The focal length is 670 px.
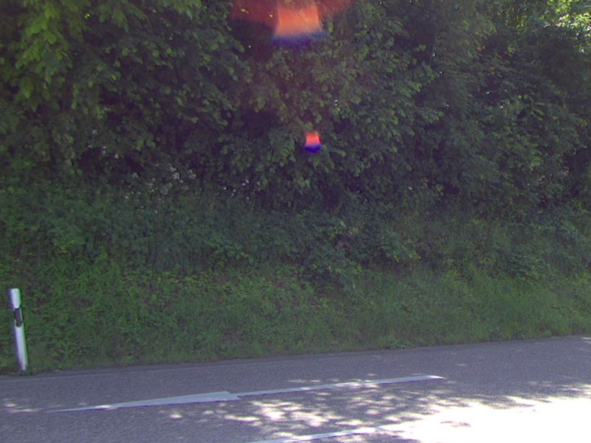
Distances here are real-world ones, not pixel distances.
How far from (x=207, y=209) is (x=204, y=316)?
2631 millimetres

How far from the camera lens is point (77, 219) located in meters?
11.5

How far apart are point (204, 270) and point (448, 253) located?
20.1ft

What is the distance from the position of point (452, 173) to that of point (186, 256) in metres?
7.66

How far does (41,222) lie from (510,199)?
40.1 feet

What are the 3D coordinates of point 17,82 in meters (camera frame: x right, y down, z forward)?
(-4.90, -2.35, 12.26)

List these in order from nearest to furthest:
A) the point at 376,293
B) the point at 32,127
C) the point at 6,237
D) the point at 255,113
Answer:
the point at 6,237 → the point at 32,127 → the point at 376,293 → the point at 255,113

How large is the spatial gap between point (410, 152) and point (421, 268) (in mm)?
3368

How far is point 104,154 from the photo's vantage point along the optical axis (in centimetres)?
1277

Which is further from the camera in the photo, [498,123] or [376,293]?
[498,123]

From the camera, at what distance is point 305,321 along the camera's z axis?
11.8 metres

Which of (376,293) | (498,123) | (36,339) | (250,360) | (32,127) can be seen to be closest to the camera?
(250,360)

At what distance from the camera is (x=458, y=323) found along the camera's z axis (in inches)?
503

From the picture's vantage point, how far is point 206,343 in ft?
33.4

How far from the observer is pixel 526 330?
12540 millimetres

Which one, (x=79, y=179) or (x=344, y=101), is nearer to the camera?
(x=79, y=179)

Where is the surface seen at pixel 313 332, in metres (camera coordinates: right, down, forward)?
(0.32, 1.86, 11.60)

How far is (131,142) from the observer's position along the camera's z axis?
14523mm

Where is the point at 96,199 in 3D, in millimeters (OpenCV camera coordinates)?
(-3387, -345, 11635)

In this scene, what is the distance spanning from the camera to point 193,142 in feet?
45.4

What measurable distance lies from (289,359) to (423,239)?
715cm

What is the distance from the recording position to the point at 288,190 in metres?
15.2
